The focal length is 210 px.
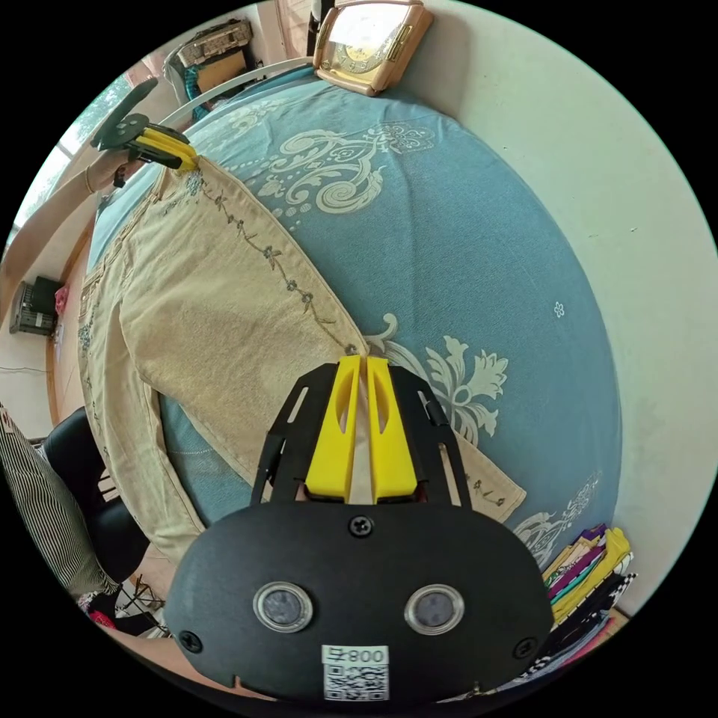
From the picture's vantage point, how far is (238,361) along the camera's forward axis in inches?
8.04

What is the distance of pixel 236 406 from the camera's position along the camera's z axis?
20.6 centimetres

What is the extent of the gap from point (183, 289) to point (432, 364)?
0.310m

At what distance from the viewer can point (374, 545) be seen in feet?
0.133

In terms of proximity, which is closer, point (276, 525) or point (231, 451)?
point (276, 525)

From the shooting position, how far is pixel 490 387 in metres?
0.213

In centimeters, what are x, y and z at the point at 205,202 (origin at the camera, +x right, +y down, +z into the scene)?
(-22.6, -24.1, 20.4)

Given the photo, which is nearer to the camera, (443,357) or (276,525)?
(276,525)

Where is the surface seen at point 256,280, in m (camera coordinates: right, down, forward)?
(-0.108, -0.092, 0.201)

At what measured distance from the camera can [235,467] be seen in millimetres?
211

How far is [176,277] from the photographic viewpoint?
0.662 ft

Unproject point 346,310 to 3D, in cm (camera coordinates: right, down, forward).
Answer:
(-1.2, -5.9, 21.9)

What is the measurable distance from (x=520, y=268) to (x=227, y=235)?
0.377 m

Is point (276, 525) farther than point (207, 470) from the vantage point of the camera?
No

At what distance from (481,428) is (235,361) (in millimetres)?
284

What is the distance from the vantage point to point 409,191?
0.218 m

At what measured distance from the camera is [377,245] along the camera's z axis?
0.219m

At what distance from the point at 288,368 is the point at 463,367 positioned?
185 millimetres

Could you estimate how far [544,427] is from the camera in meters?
0.210
